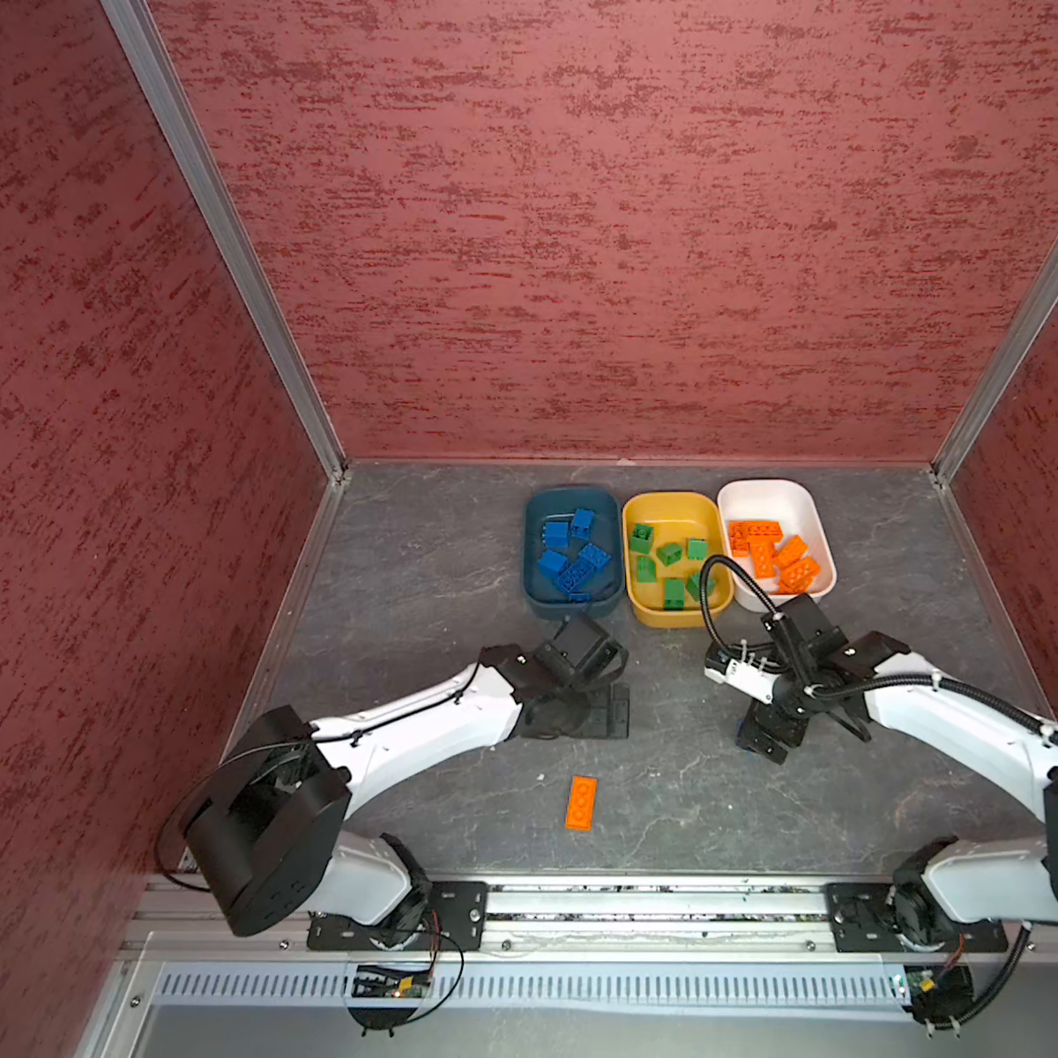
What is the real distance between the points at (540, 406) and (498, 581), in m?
0.328
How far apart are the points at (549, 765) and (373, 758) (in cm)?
44.9
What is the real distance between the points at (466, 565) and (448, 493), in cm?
17.5
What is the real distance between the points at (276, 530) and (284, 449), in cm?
14.1
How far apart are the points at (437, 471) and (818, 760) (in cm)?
83.6
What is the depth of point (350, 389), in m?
1.147
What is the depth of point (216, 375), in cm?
90.7
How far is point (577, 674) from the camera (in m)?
0.674
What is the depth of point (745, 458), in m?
1.268
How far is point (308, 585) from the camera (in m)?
1.092
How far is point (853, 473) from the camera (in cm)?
122.8
